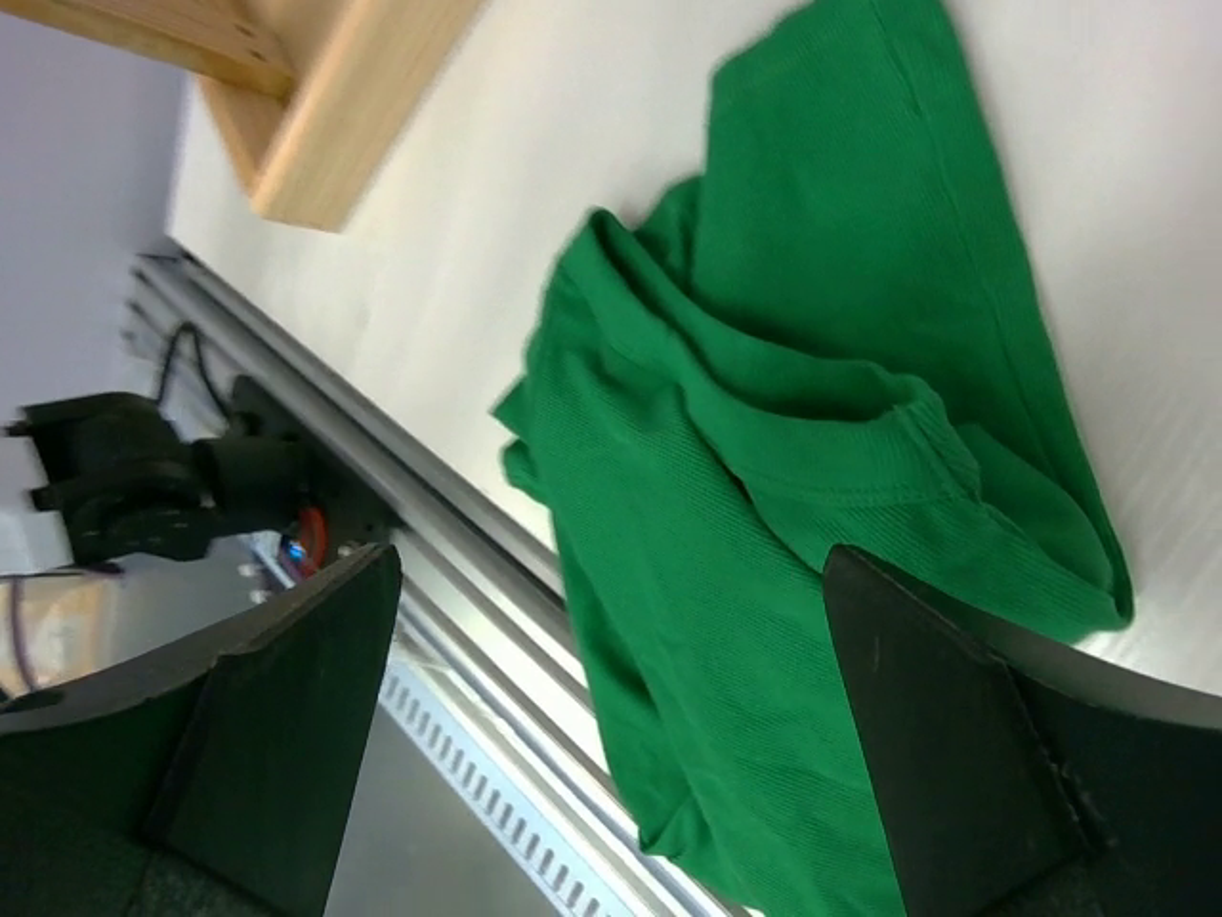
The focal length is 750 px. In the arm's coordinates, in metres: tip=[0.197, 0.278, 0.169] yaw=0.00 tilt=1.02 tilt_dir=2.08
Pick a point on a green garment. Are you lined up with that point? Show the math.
Green garment: at (787, 371)
Going straight down, the gripper lands at: (801, 526)
Error right in the image ≈ -0.015 m
Error up in the image ≈ 0.047 m
Image right, in the arm's axes = (cos(yaw), sin(yaw)) = (cos(0.00), sin(0.00)) = (1.000, 0.000)
Image up, in the arm's axes = (-sin(yaw), cos(yaw)) = (0.000, 1.000)
Move = error right × image right + error up × image up = -0.015 × (1.000, 0.000) + 0.047 × (0.000, 1.000) = (-0.015, 0.047) m
Goal = tip + move = (0.197, 0.278) + (-0.015, 0.047) = (0.182, 0.325) m
Distance to move = √((-0.015)² + 0.047²) = 0.049 m
Lined up (within 0.02 m)? 0.049 ≥ 0.02, so no
